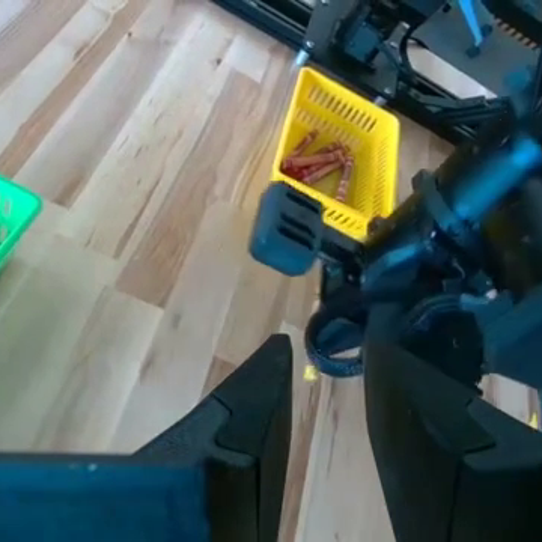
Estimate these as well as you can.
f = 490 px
Vertically, in the tool's frame, how far is it from the tool tip's line to the yellow bin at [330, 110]? Tell me briefly.
Answer:
About 43 mm up.
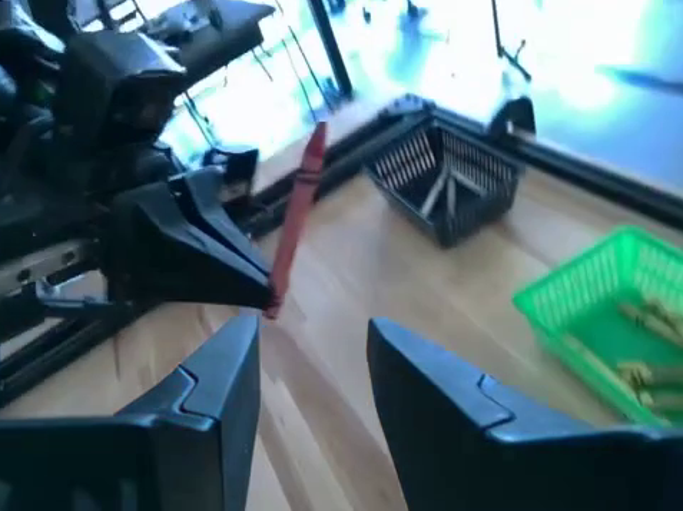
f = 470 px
Vertically, in the tool's frame, how far is it from the tool tip's line to the red crayon? Tell me briefly.
Answer:
About 18 mm up.
